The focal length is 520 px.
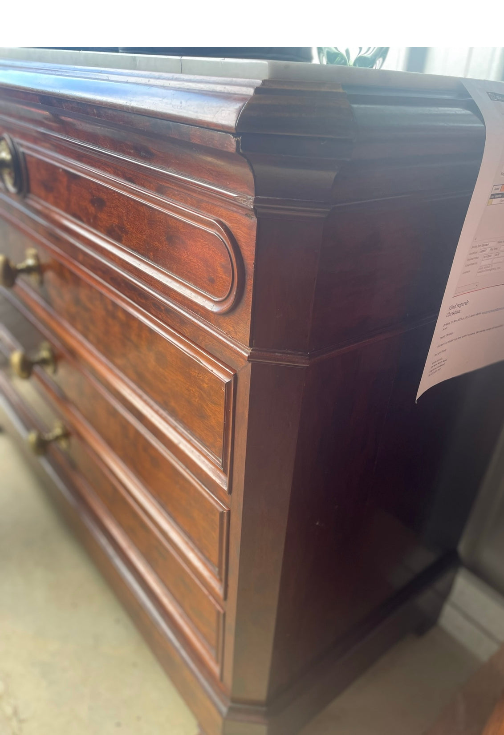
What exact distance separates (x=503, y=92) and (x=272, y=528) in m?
0.41

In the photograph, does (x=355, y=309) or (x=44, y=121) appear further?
(x=44, y=121)

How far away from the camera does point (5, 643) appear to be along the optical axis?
0.83 meters

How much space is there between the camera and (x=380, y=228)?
38 centimetres

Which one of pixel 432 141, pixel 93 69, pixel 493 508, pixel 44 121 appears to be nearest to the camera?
pixel 432 141

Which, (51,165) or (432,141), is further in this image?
(51,165)

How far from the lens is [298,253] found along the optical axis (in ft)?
1.16

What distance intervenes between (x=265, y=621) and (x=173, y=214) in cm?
41

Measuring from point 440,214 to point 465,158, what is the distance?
47mm

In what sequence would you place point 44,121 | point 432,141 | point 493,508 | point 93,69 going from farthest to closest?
point 493,508
point 44,121
point 93,69
point 432,141

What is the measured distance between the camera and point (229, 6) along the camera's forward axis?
0.47 m

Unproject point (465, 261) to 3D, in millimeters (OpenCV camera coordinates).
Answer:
(176, -88, 432)

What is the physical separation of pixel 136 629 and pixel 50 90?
78 cm

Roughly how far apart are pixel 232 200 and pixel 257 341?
0.33 ft

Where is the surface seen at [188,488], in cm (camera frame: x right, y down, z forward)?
(-7, 13, 55)

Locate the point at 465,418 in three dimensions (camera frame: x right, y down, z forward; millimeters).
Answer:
(264, 63, 645)

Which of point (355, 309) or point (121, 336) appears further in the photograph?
point (121, 336)

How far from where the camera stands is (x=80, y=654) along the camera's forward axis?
811 millimetres

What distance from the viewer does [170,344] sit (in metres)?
0.49

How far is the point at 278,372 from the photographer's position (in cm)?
40

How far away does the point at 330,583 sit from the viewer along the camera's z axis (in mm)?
589

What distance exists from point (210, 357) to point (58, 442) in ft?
1.85

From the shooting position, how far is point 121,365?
0.60m
